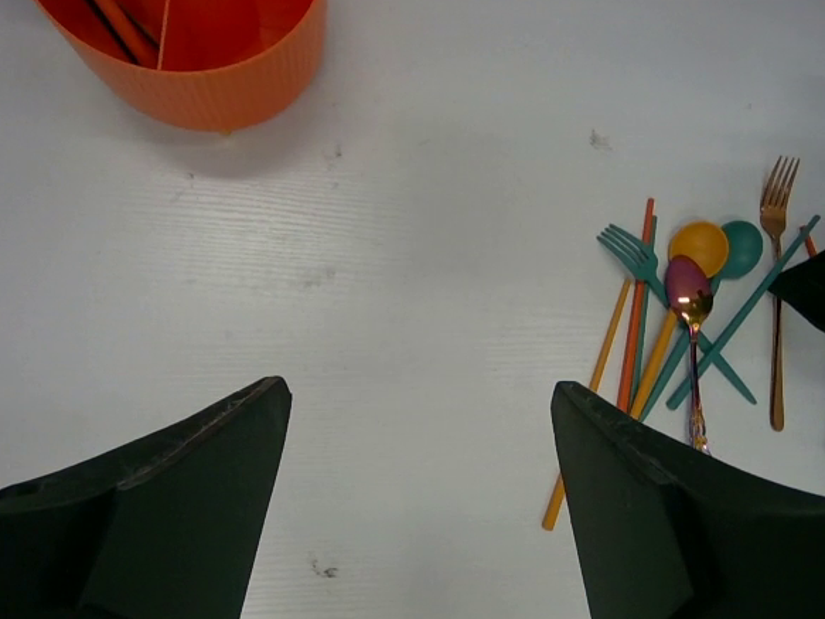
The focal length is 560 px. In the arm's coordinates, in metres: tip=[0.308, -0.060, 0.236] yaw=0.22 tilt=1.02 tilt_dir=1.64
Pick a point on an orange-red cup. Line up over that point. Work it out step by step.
Orange-red cup: pixel (227, 84)
Spot straight below the gripper: (357, 393)
Offset right in the image ≈ -0.078 m
Offset up in the image ≈ 0.160 m
Image right, in the arm's axes = (cos(yaw), sin(yaw)) = (cos(0.22), sin(0.22)) = (0.976, 0.218)
Image up, in the arm's axes = (-sin(yaw), cos(yaw)) = (-0.218, 0.976)
Move = offset right × image right + offset up × image up = -0.078 × (0.976, 0.218) + 0.160 × (-0.218, 0.976) = (-0.111, 0.139) m
Target = tip + move = (0.308, -0.060) + (-0.111, 0.139) = (0.197, 0.079) m
Distance to move = √((-0.111)² + 0.139²) = 0.178 m
Lined up to begin with (within 0.02 m)? 0.178 ≥ 0.02, so no
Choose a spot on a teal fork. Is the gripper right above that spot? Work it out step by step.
Teal fork: pixel (626, 247)
Spot straight below the gripper: (357, 393)
Offset right in the image ≈ 0.191 m
Offset up in the image ≈ 0.106 m
Image right, in the arm's axes = (cos(yaw), sin(yaw)) = (cos(0.22), sin(0.22)) = (0.976, 0.218)
Image up, in the arm's axes = (-sin(yaw), cos(yaw)) = (-0.218, 0.976)
Move = offset right × image right + offset up × image up = 0.191 × (0.976, 0.218) + 0.106 × (-0.218, 0.976) = (0.163, 0.145) m
Target = tip + move = (0.308, -0.060) + (0.163, 0.145) = (0.471, 0.085) m
Distance to move = √(0.163² + 0.145²) = 0.218 m
Lined up (within 0.02 m)? 0.218 ≥ 0.02, so no
